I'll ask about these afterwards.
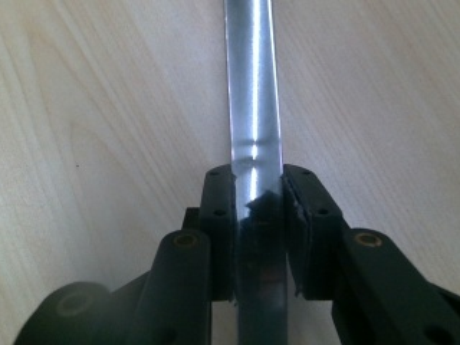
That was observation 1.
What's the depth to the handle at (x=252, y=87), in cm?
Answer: 9.4cm
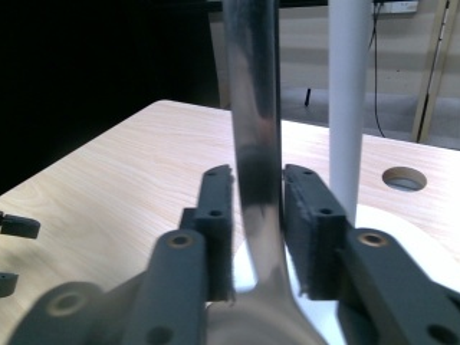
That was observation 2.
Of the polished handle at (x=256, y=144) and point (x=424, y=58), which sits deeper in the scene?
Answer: point (x=424, y=58)
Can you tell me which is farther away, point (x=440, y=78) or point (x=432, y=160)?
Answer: point (x=440, y=78)
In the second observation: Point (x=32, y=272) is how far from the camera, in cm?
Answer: 37.4cm
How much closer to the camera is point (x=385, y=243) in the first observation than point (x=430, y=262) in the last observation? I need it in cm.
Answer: 21.0cm
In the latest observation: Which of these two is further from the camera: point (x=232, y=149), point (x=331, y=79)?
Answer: point (x=232, y=149)
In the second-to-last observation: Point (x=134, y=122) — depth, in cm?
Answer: 11.7cm
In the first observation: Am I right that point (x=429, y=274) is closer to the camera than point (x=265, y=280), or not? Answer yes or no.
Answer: no
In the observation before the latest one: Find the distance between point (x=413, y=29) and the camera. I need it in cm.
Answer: 11.8cm
